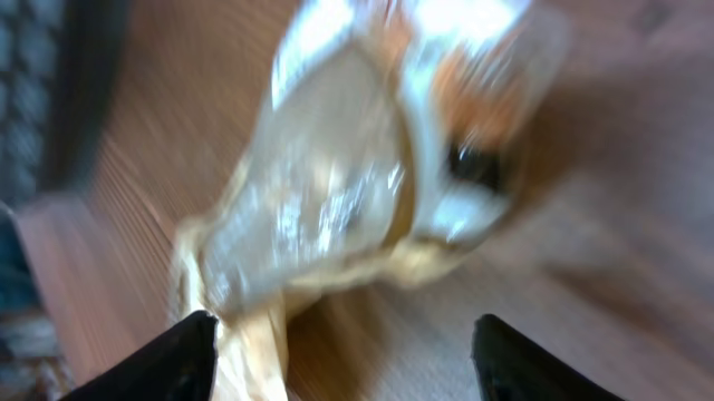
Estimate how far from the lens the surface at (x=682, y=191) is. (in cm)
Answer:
9.6 centimeters
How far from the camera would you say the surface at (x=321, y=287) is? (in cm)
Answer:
16.8 centimeters
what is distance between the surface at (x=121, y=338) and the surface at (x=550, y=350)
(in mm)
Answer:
323 millimeters
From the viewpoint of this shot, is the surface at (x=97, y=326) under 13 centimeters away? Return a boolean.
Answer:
false
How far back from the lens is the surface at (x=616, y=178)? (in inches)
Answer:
4.1 inches
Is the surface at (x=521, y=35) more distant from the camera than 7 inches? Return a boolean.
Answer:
false
